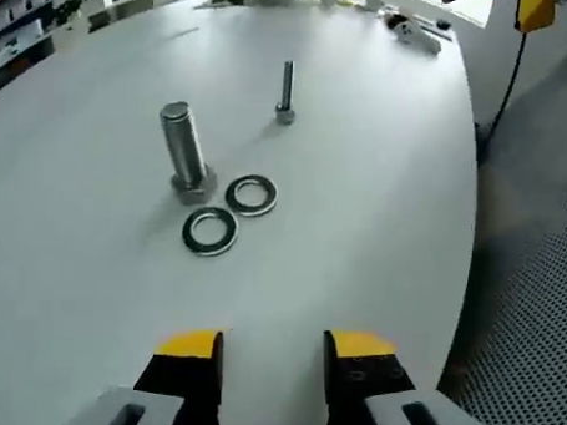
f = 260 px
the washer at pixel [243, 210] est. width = 3 cm
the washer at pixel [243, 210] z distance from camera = 17 cm
